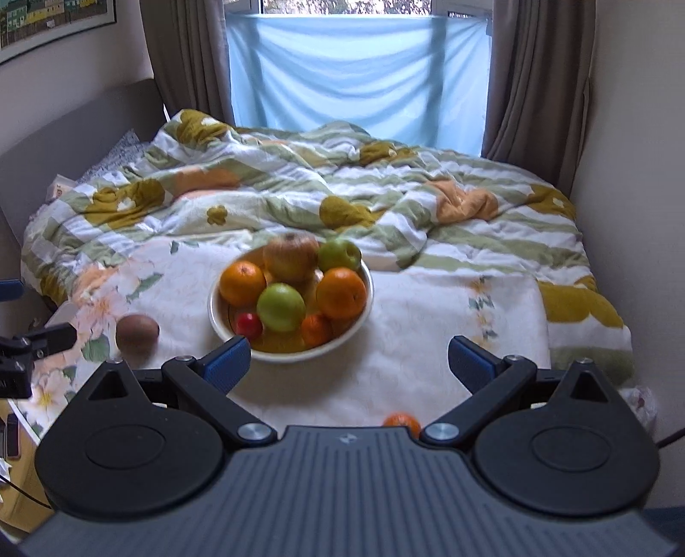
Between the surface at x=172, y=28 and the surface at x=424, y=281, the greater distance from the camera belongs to the surface at x=172, y=28.
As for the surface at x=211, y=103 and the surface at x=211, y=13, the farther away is the surface at x=211, y=103.
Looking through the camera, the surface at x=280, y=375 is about 318 millimeters away.
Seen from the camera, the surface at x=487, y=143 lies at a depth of 1276 millimeters.
